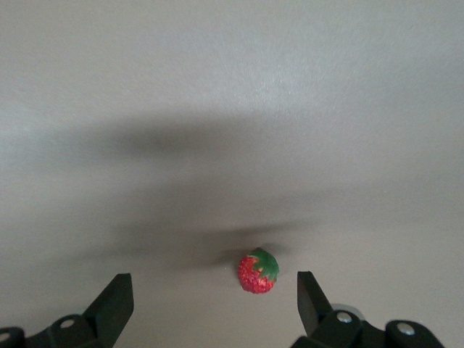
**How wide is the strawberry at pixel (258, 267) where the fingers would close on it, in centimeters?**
2.9 centimetres

